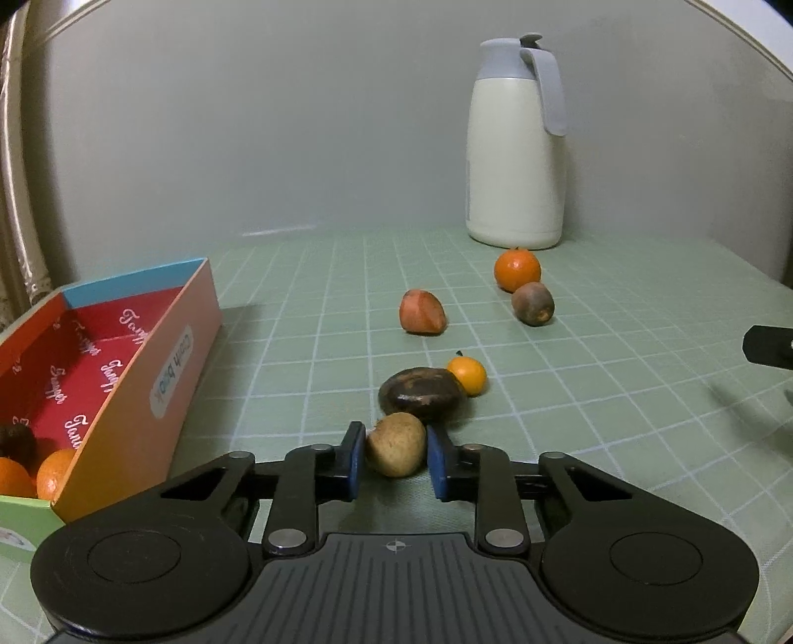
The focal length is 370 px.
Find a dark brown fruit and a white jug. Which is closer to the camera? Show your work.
Dark brown fruit: pixel (533, 302), depth: about 24.9 cm
White jug: pixel (516, 166), depth: about 36.5 cm
Compare the depths: 24.9 < 36.5
Closer: dark brown fruit
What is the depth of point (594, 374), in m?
0.207
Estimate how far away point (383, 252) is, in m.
0.424
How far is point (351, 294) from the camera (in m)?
0.326
